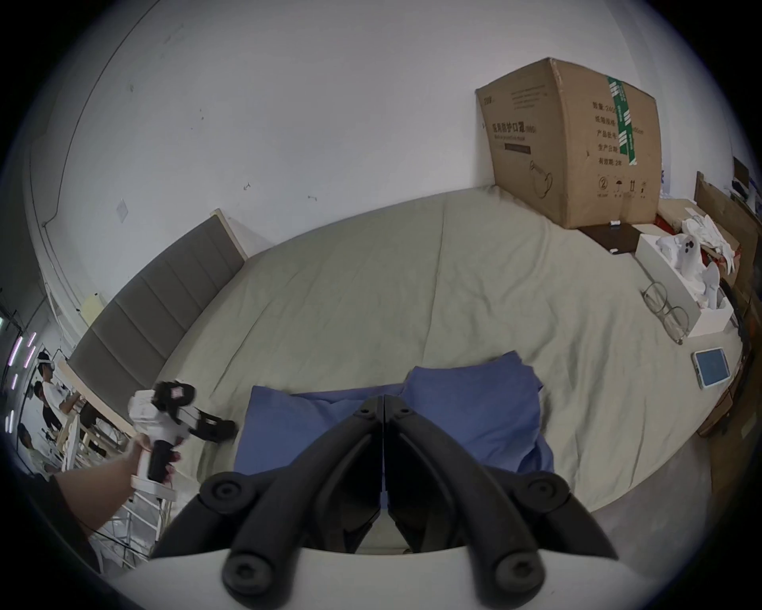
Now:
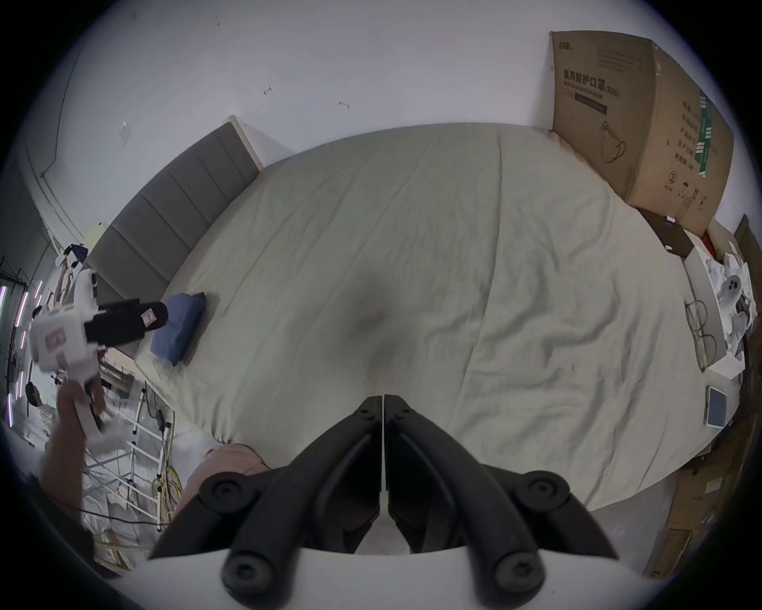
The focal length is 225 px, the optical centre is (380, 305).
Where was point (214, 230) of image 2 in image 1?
[207, 315]
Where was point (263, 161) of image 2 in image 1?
[247, 252]
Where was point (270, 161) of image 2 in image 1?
[253, 252]
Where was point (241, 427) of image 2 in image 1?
hidden
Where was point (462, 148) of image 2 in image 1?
[411, 224]
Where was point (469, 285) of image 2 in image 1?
[409, 343]
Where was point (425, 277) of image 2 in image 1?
[373, 342]
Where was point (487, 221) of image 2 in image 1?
[426, 287]
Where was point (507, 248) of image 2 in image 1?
[443, 305]
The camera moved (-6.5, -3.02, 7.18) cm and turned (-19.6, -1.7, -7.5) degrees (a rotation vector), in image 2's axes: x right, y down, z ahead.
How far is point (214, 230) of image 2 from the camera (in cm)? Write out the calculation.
Same point in image 1: (207, 315)
Lens distortion: too large to triangulate
Depth by eye ≈ 70.3 cm
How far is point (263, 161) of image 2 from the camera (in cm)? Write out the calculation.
Same point in image 1: (247, 252)
Lens distortion: too large to triangulate
Depth by eye ≈ 100.8 cm
